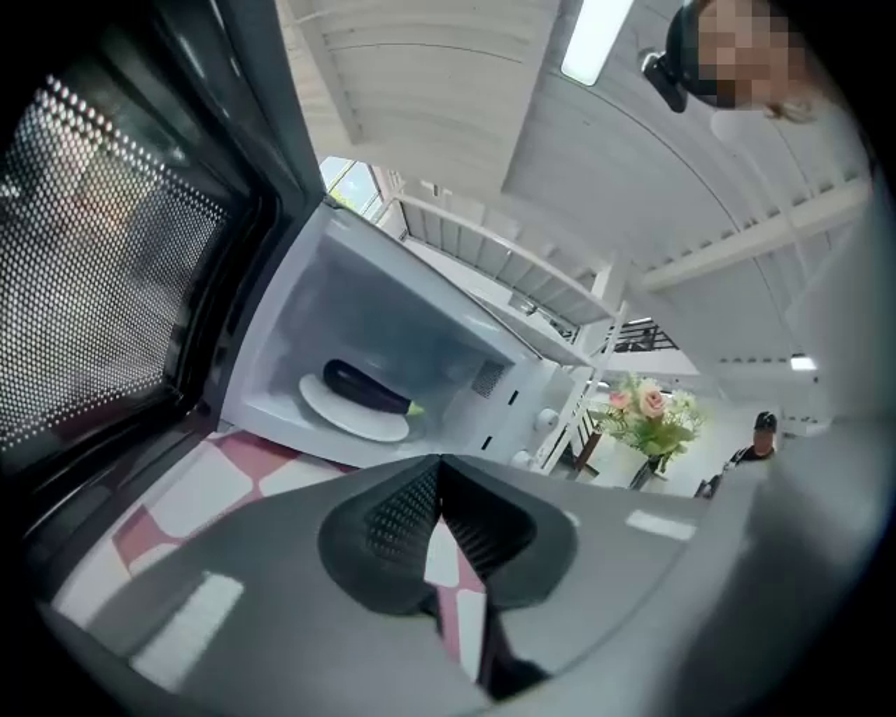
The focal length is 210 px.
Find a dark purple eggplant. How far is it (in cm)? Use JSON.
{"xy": [367, 387], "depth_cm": 27.8}
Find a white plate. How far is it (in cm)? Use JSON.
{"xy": [340, 415], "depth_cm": 21.2}
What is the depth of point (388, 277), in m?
0.195
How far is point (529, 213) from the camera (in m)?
1.864
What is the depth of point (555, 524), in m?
0.044
